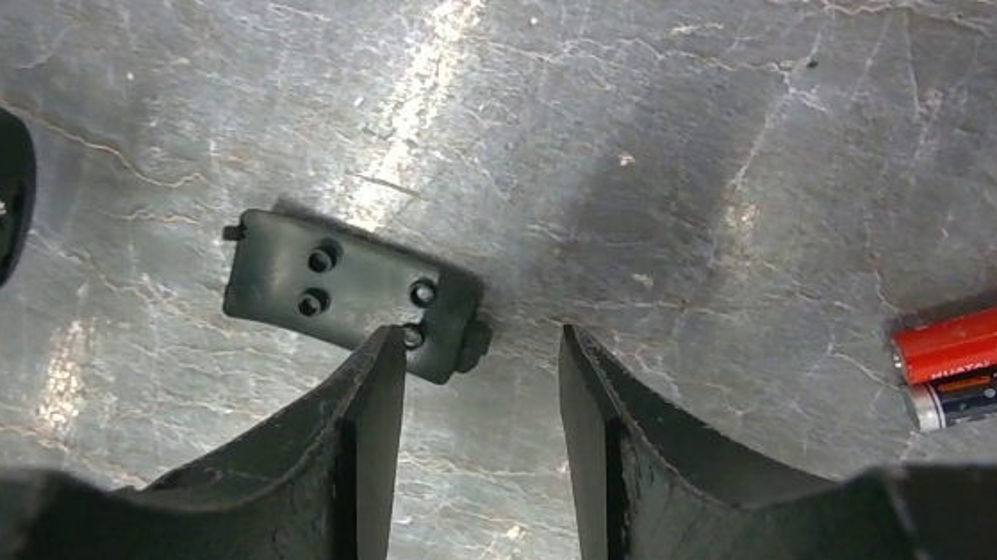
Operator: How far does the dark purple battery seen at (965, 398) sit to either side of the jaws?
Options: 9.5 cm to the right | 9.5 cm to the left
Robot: 9.5 cm to the right
